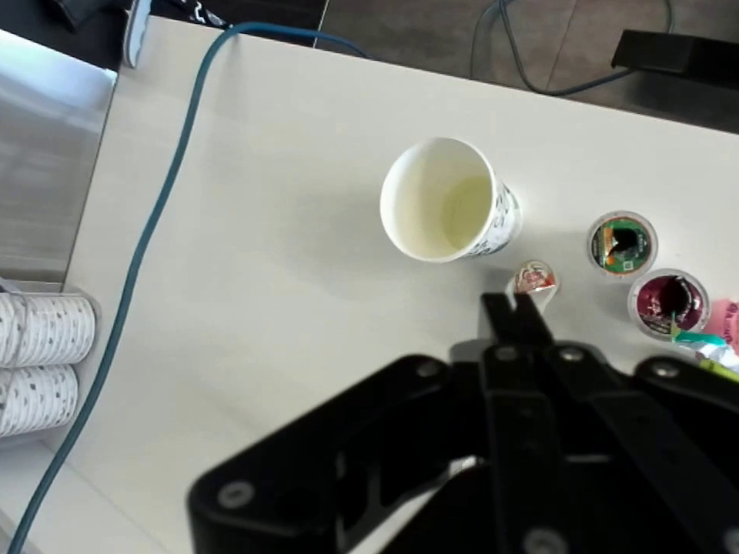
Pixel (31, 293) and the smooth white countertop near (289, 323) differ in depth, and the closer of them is the smooth white countertop near (289, 323).
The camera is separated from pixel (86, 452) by 76.1 cm.
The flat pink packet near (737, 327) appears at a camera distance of 37.9 cm.
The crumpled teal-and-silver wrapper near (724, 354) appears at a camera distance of 36.3 cm.
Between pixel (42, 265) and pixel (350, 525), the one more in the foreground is pixel (350, 525).
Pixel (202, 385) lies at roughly 66.0 cm from the camera.
